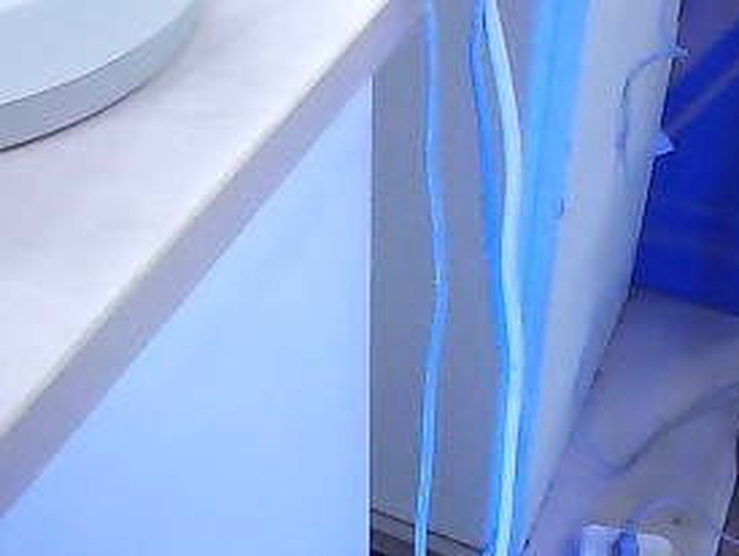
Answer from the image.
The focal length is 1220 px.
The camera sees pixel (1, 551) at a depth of 0.308m.
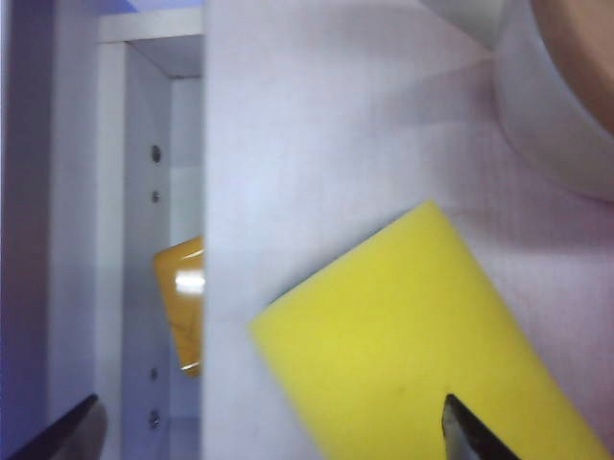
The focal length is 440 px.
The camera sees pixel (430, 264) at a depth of 0.125m.
